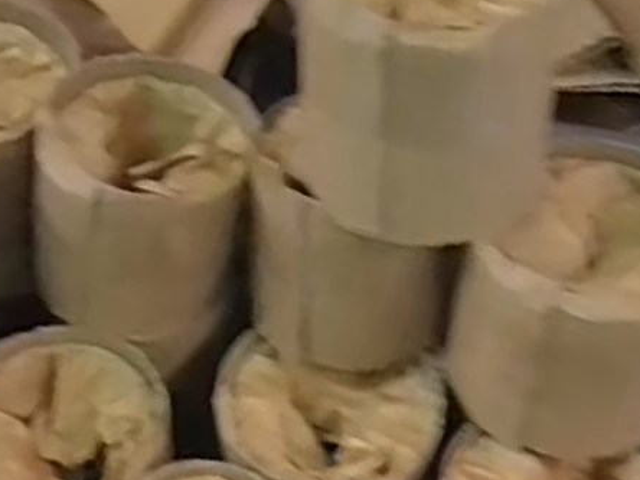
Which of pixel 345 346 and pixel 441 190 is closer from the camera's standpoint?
pixel 441 190

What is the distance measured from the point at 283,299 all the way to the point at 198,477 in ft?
0.338

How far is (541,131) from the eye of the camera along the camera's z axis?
50.8cm

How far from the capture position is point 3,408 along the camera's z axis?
0.576 metres

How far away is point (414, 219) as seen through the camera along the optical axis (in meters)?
0.490

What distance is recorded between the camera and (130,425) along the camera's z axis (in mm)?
559

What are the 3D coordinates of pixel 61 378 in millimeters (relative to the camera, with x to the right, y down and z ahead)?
(-147, 79, 591)

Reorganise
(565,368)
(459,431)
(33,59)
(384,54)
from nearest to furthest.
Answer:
(384,54) → (565,368) → (459,431) → (33,59)

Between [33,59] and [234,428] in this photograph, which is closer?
[234,428]

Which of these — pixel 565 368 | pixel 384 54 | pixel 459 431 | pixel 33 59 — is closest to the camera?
pixel 384 54

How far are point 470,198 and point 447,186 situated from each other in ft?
0.051

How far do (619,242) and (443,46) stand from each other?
167mm

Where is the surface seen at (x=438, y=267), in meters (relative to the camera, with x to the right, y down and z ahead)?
(0.060, 0.014, 0.548)

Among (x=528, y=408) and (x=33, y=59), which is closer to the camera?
(x=528, y=408)

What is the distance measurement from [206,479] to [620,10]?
23.26 inches

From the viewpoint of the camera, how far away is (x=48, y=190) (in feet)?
1.766

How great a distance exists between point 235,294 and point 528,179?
18.1 cm

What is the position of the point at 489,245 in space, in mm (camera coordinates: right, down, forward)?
(78, 2, 500)

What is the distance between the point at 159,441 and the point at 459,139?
22.8 cm

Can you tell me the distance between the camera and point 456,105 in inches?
18.02

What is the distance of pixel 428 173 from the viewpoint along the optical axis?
47.5cm

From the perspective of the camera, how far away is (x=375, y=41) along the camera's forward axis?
0.440 meters

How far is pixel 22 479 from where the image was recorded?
0.540 m
